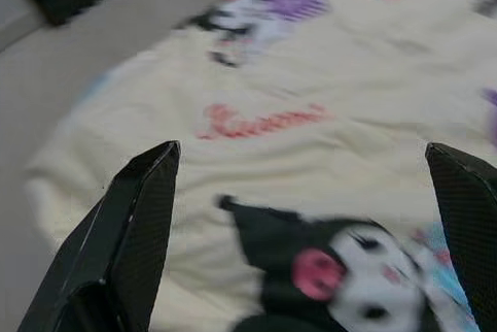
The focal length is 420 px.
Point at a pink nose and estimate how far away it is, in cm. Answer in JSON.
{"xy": [317, 273], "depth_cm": 36.5}
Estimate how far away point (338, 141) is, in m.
0.459
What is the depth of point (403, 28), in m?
0.542
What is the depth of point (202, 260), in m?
0.398
